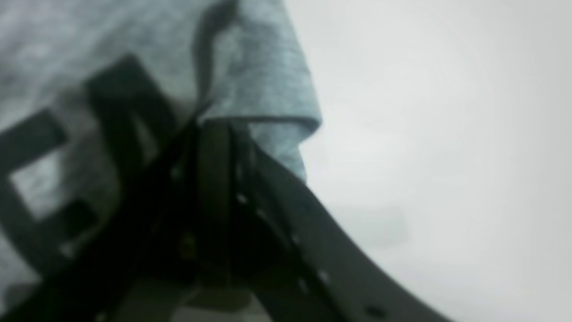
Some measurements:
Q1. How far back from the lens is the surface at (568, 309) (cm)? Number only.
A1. 12.1

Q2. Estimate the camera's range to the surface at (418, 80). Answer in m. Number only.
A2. 0.116

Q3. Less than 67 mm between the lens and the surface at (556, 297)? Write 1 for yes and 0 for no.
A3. 0

